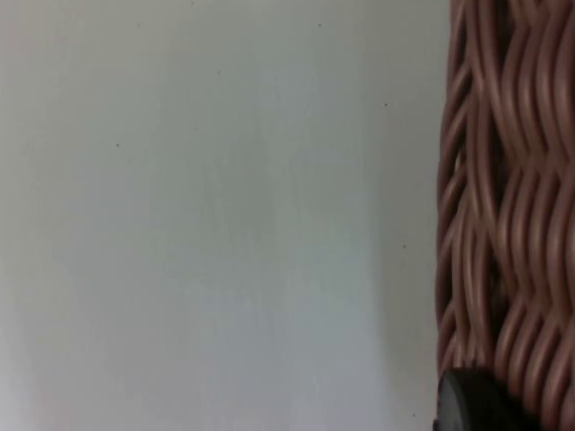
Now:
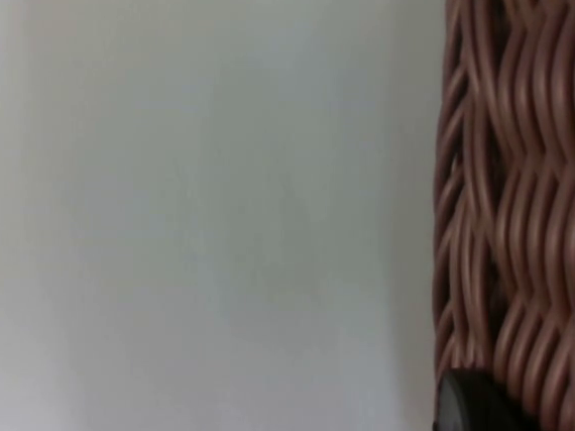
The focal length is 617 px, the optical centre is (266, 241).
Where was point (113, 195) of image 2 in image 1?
[17, 74]
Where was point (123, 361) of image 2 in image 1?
[43, 257]
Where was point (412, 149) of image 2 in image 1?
[350, 23]
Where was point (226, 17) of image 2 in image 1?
out of view
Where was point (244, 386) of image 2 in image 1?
[177, 279]
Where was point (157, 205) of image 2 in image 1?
[69, 86]
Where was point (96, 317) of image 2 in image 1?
[8, 210]
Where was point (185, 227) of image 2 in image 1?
[102, 111]
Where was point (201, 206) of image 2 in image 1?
[119, 87]
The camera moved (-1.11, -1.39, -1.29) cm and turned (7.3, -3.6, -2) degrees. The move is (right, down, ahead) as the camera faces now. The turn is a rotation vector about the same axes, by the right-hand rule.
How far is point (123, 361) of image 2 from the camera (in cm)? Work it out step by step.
Match in image 1: (43, 257)
Lens distortion: small
Without the rotation = (43, 257) rotated by (-7.3, 3.6, 2) degrees = (82, 328)
Disparity in x = 82 − 123 = -41 px
Pixels from centre = 82 − 266 = -184 px
Depth = (focal length × move right − pixels from centre × move ahead) ÷ disparity = (617 × (-1.11) − (-184) × (-1.29)) ÷ (-41) = (-684.87 − 237.36) ÷ (-41) = -922.23 ÷ (-41) = 22.5 cm
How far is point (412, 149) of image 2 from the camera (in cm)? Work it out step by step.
Match in image 1: (350, 23)
Lens distortion: small
Without the rotation = (350, 23) rotated by (-7.3, 3.6, 2) degrees = (392, 110)
Disparity in y = 110 − 149 = -39 px
Pixels from centre = 110 − 241 = -131 px
Depth = (focal length × move down − pixels from centre × move ahead) ÷ disparity = (617 × (-1.39) − (-131) × (-1.29)) ÷ (-39) = (-857.63 − 168.99) ÷ (-39) = -1026.62 ÷ (-39) = 26.3 cm
